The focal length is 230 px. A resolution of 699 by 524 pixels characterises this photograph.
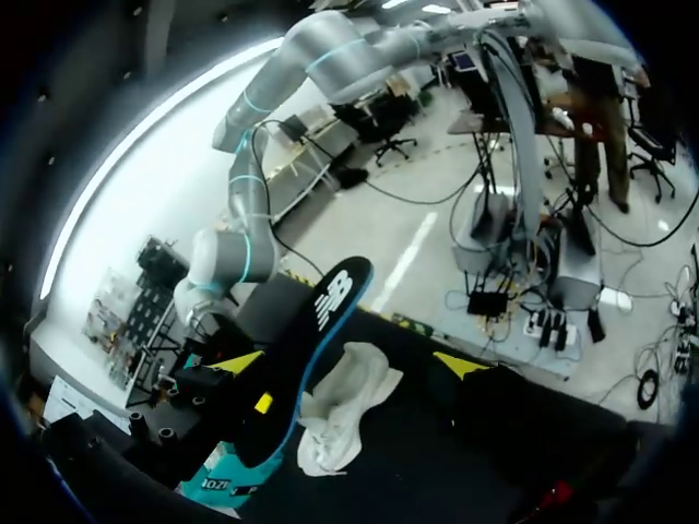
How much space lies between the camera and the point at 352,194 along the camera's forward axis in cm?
268.0

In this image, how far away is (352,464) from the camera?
31.1cm

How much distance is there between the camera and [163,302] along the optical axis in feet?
6.52

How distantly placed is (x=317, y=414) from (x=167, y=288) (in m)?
2.66

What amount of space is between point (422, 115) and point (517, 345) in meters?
4.12

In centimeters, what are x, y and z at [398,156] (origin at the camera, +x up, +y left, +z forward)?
(145.6, -62.6, 272.6)

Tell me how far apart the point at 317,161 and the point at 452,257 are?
227.9 centimetres

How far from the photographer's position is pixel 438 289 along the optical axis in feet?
4.29

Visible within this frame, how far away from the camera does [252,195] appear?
45.2 centimetres

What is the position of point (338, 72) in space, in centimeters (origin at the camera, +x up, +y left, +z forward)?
(30.2, 1.9, 26.1)

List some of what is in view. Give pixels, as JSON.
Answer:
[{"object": "insole", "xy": [311, 347]}]

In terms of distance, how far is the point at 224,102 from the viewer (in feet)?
7.21

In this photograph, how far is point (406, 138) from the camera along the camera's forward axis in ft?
9.71

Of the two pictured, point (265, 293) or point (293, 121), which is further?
point (293, 121)

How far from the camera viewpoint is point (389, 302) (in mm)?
1470

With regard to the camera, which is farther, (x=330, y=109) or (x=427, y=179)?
(x=330, y=109)

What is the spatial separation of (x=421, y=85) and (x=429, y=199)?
4.76 meters

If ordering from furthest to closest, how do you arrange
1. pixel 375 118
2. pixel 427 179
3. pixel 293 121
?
pixel 375 118
pixel 293 121
pixel 427 179
